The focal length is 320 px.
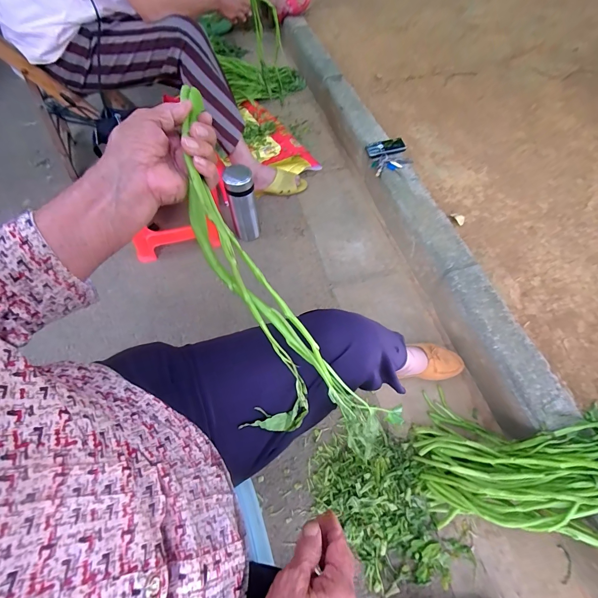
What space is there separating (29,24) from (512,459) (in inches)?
59.48

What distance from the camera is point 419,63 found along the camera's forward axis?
135.6 cm

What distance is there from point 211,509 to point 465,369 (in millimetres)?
723

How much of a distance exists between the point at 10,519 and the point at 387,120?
1.393 metres

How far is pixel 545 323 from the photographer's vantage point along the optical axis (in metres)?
0.797

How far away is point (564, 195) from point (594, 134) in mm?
370

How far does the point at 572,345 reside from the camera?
0.765 meters

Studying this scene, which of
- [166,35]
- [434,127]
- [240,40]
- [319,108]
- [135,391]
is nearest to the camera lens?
[135,391]

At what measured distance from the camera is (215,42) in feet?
5.182

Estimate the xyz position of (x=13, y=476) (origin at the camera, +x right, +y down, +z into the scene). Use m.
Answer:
(-0.158, 0.098, 0.177)

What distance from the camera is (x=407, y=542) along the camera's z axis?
2.069 feet

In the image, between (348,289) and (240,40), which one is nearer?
(348,289)

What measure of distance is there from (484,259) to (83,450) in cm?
96.8

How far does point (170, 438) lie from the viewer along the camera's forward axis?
1.053ft

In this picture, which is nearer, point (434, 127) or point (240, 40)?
point (434, 127)

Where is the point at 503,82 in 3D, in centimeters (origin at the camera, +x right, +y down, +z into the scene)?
(82.4, -87.4, 129.6)

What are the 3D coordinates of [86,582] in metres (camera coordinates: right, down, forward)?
(-0.123, 0.164, 0.185)

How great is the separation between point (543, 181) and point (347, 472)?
3.510 ft

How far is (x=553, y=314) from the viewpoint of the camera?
80.8 cm

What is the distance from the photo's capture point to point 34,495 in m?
0.183

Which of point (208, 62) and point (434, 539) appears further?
point (208, 62)

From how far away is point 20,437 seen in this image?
0.629ft

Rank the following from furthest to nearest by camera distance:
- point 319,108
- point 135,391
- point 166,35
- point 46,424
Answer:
1. point 319,108
2. point 166,35
3. point 135,391
4. point 46,424
